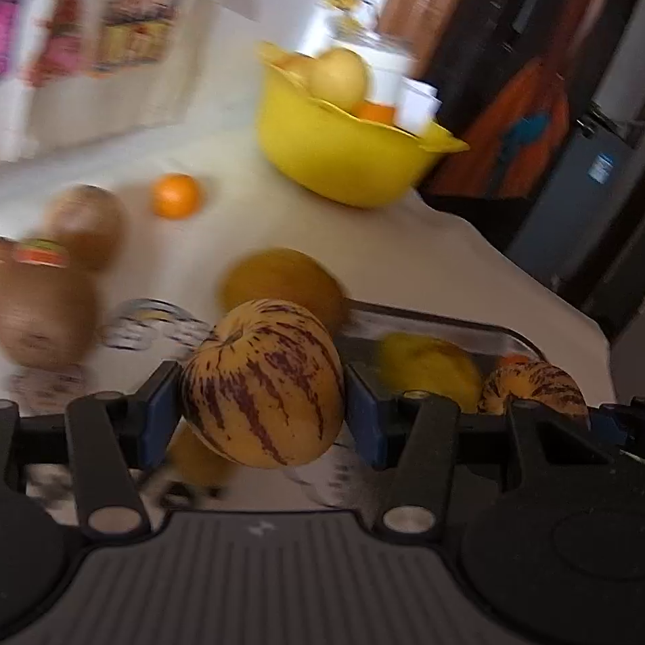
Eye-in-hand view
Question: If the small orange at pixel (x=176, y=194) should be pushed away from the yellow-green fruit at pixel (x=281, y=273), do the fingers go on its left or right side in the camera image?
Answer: Right.

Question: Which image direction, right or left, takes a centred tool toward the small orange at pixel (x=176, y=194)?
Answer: Left.

